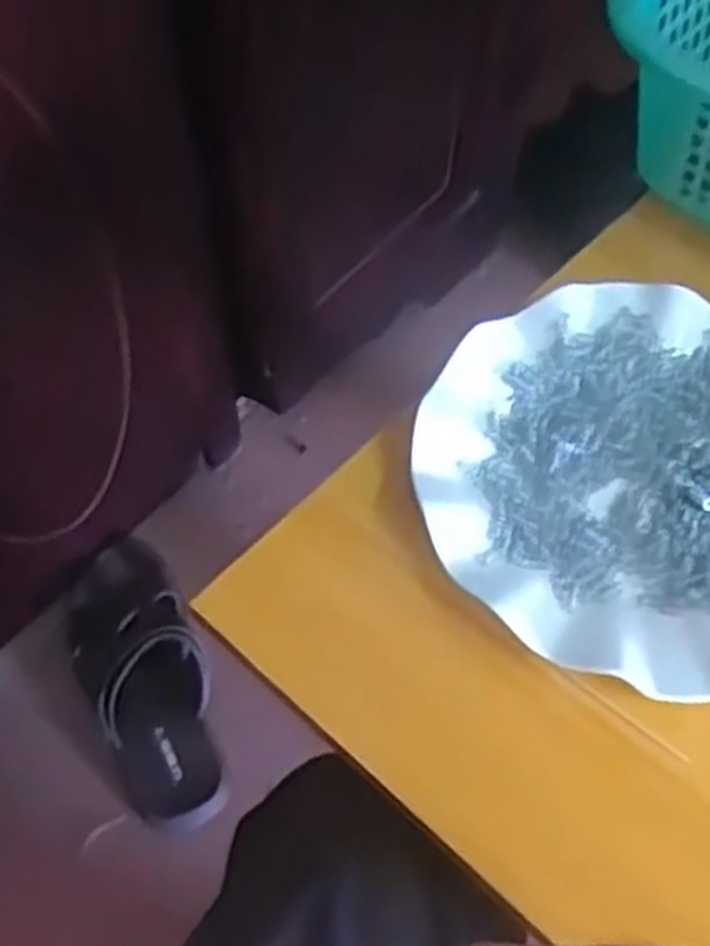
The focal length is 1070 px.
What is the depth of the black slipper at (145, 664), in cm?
91.8
